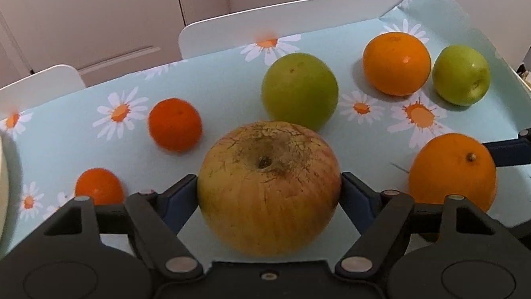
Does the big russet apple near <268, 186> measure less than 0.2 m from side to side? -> yes
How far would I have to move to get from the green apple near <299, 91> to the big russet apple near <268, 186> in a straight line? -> approx. 0.085 m
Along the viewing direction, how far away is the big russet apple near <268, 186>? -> approx. 0.117 m
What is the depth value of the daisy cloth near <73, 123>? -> approx. 0.231 m
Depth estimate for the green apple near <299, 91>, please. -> approx. 0.188 m
